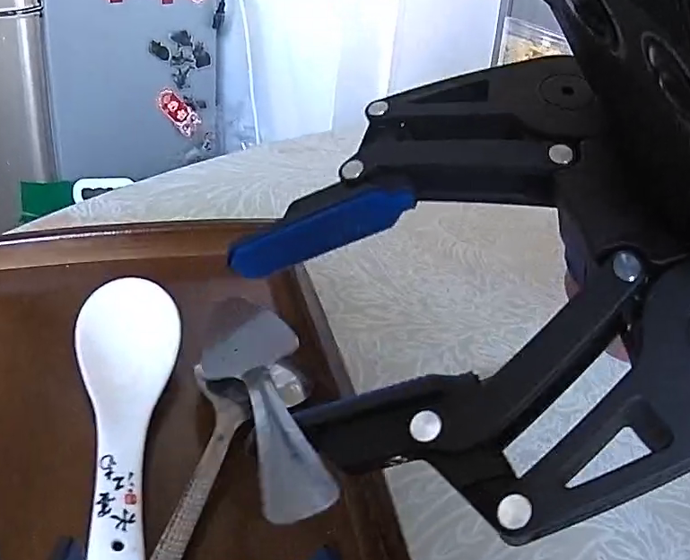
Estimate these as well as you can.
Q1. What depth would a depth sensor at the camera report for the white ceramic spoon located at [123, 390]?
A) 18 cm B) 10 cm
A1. A) 18 cm

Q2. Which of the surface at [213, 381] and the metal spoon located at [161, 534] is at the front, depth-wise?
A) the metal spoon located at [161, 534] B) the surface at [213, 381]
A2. A) the metal spoon located at [161, 534]

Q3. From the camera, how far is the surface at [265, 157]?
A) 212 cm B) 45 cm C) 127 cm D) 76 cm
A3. B) 45 cm

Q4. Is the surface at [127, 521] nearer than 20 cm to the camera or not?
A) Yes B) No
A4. A) Yes

